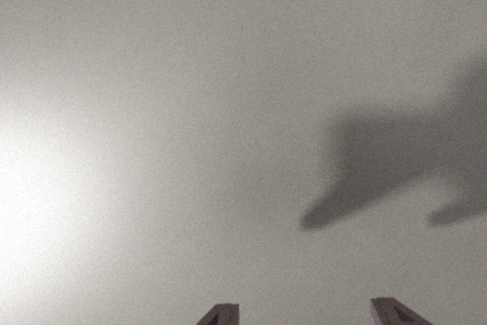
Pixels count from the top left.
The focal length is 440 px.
How far past the fingertips, in the pointing direction, is the tray at (x=271, y=150)?
Options: 3.0 cm | 6.2 cm | 4.3 cm
3.0 cm
What do the fingertips have to move, sideways, up/down and forward/back, to reach the spot at (x=10, y=7)?
Options: left by 8.4 cm; up by 8.0 cm; forward by 3.0 cm | right by 8.4 cm; down by 8.0 cm; forward by 3.0 cm | left by 8.4 cm; down by 8.0 cm; forward by 3.0 cm | right by 8.4 cm; up by 8.0 cm; forward by 3.0 cm
left by 8.4 cm; up by 8.0 cm; forward by 3.0 cm
How far is the tray at (x=271, y=150) laterally from where the fingertips are?
Left by 0.8 cm
Find the depth of the spot at (x=163, y=318).
Options: 15.3 cm | 8.3 cm
15.3 cm
how much left or right till im lined up with the spot at (x=163, y=318)
Options: right by 4.6 cm | left by 4.6 cm
left by 4.6 cm
